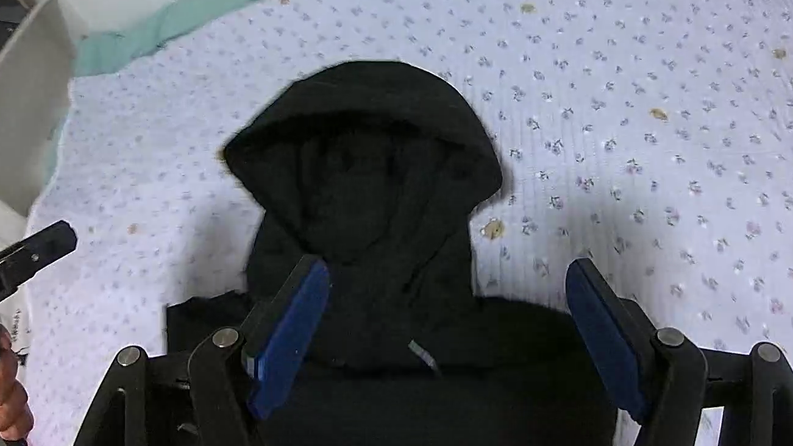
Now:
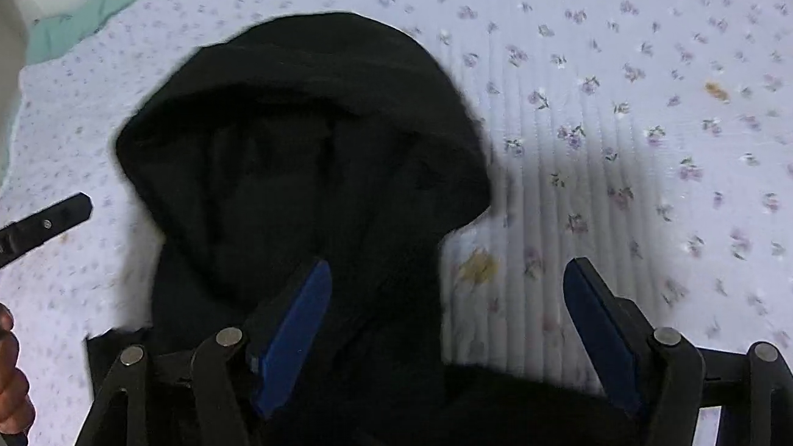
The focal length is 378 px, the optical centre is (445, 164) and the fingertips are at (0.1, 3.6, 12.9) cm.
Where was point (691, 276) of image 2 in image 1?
[634, 235]
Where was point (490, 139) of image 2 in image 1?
[501, 149]
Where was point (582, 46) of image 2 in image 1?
[564, 86]
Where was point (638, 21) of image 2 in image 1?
[606, 65]
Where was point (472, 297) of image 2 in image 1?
[489, 247]
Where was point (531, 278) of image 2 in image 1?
[526, 235]
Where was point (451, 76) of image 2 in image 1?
[474, 107]
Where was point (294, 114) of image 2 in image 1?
[365, 132]
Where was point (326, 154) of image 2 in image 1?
[390, 159]
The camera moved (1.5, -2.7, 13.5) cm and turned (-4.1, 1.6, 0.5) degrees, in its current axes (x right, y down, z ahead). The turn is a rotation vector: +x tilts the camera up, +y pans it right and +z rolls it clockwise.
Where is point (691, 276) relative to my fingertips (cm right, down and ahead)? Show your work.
In image 1: (634, 235)
Lens distortion: too large to triangulate
Depth by eye ~ 19.9 cm
Right of the camera ~ 16.0 cm
Down from the camera ~ 7.3 cm
Offset = (right, down, depth) - fingertips = (16.0, 7.3, 19.9) - (0.1, 3.6, 12.9) = (15.9, 3.7, 7.0) cm
Between the fingers? no
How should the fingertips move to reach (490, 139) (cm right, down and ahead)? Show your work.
In image 1: (501, 149)
Lens distortion: too large to triangulate
Depth by eye ~ 26.8 cm
Right of the camera = (x - centre x) * depth / focal length = (490 - 445) * 26.8 / 378 = 3.2 cm
Down from the camera = (y - centre y) * depth / focal length = (139 - 164) * 26.8 / 378 = -1.8 cm
Offset = (right, down, depth) - fingertips = (3.2, -1.8, 26.8) - (0.1, 3.6, 12.9) = (3.1, -5.4, 13.9) cm
Between the fingers? no
